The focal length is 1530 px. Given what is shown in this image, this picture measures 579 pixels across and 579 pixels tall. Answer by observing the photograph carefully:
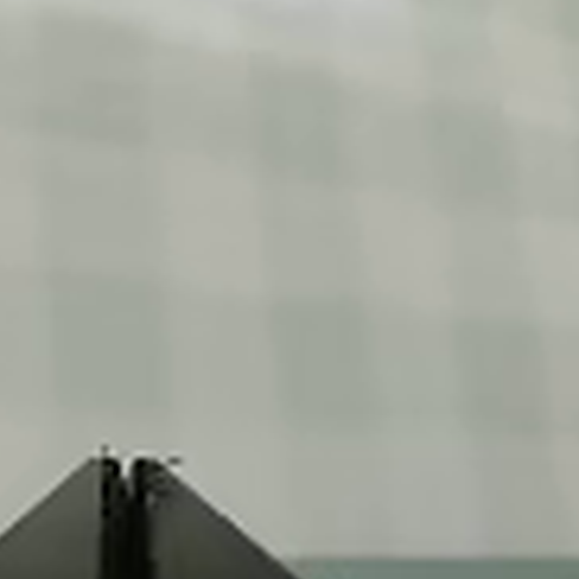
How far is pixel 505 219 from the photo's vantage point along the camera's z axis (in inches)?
21.20

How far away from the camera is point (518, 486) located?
1.656 ft

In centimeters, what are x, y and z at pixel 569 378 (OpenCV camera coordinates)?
(9.6, 3.1, 53.6)

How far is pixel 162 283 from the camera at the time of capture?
0.436 meters

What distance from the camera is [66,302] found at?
0.414 metres

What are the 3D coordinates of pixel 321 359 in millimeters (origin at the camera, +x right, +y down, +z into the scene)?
(9, 21, 467)

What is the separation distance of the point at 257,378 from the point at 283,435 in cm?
1.8

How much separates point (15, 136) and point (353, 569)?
159mm

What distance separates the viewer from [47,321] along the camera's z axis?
40.8 centimetres

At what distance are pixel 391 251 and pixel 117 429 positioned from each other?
0.127 meters

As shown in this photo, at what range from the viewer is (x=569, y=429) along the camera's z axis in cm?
52.8

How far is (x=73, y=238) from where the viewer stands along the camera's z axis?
1.382 ft

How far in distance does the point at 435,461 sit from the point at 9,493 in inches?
6.01

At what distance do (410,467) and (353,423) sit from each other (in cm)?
2.5

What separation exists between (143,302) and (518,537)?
153 millimetres

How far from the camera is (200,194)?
1.491 feet

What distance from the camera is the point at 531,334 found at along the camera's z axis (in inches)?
20.88

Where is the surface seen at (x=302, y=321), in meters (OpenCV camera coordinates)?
(0.004, 0.010, 0.466)
